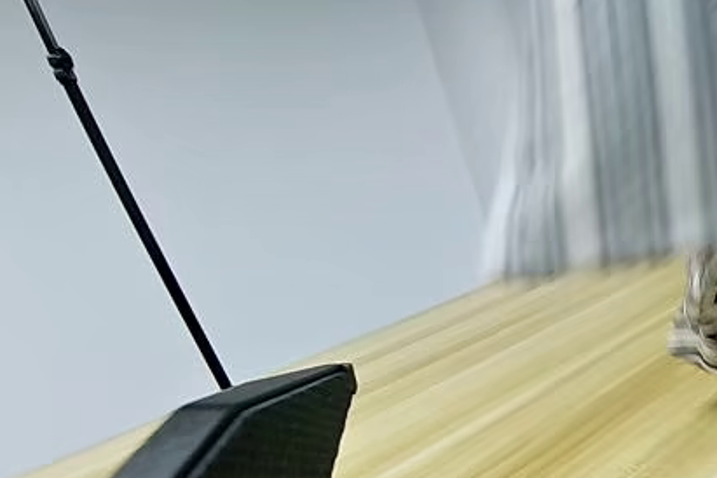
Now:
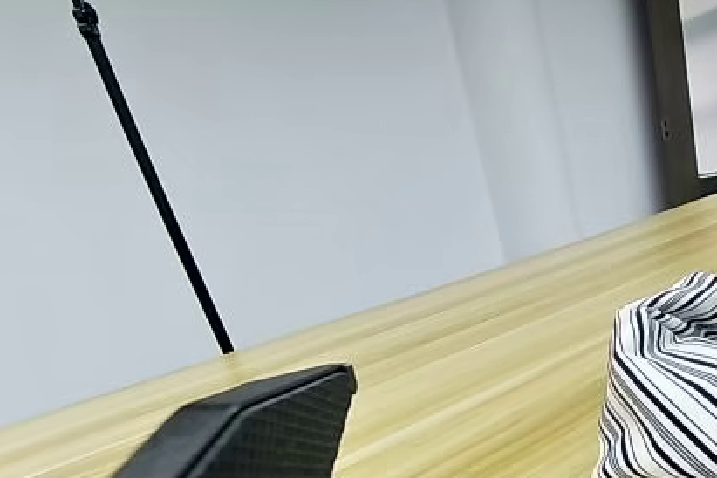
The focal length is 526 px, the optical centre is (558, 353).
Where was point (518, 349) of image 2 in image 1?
[520, 366]
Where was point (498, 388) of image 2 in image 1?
[502, 408]
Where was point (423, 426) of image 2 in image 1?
[426, 455]
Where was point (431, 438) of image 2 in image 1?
[436, 468]
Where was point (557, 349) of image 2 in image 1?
[560, 363]
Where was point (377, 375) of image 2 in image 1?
[377, 403]
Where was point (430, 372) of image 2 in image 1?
[430, 396]
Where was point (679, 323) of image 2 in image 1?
moved
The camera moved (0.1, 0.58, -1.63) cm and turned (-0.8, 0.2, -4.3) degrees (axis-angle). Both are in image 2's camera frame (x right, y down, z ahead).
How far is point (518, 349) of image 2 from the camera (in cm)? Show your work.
In image 1: (520, 366)
Lens distortion: small
Corrected for the turn = (520, 366) rotated by (0.8, -0.2, 4.3) degrees = (518, 356)
Disparity in y = 356 - 349 = 7 px, too small to triangulate
Depth by eye: about 51.5 cm
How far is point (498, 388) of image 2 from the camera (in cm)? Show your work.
In image 1: (502, 408)
Lens distortion: small
Corrected for the turn = (502, 408) rotated by (0.8, -0.2, 4.3) degrees = (497, 396)
Disparity in y = 396 - 388 = 8 px, too small to triangulate
Depth by eye: about 43.5 cm
